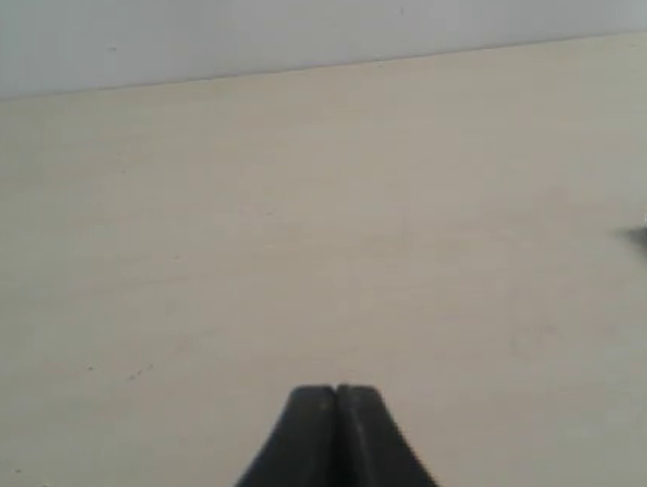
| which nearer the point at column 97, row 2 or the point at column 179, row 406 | the point at column 179, row 406 |
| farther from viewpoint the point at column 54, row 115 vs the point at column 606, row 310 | the point at column 54, row 115 |
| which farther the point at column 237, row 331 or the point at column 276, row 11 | the point at column 276, row 11 |
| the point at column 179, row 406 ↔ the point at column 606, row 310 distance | 0.219 meters |
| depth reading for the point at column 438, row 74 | 0.641 meters |
